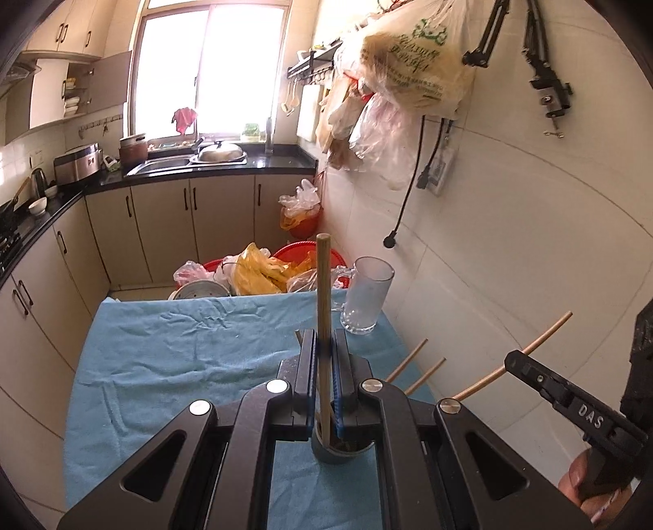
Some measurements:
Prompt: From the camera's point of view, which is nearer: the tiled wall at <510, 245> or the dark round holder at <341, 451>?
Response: dark round holder

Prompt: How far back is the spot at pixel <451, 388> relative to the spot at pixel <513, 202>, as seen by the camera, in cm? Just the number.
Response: 16.7

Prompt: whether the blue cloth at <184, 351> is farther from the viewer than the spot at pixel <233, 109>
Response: No.

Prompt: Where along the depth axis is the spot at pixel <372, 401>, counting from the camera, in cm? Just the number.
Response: 7.3

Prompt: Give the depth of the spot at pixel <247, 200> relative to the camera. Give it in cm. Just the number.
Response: 133.0

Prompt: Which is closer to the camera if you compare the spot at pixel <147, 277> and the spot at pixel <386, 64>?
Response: spot at pixel <386, 64>

